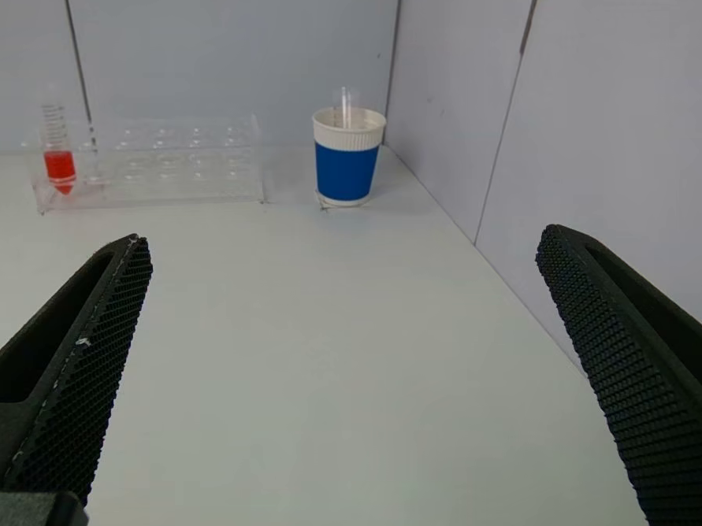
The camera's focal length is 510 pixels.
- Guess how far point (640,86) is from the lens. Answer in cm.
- 31.1 centimeters
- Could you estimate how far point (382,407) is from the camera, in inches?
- 13.0 inches
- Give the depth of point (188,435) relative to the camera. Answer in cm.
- 29.7 centimeters
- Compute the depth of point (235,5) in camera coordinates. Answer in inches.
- 23.9 inches
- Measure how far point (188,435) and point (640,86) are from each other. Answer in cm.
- 33.3 centimeters
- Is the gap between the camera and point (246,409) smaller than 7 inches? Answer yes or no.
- no
